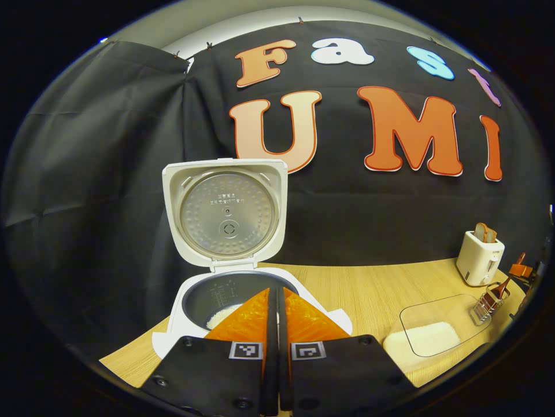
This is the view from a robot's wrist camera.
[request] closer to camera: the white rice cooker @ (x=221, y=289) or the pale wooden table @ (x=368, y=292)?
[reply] The white rice cooker
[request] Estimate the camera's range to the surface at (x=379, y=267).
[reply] 0.60 metres
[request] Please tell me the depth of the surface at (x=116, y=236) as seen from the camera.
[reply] 0.45 metres
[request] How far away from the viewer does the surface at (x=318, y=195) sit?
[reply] 0.56 metres
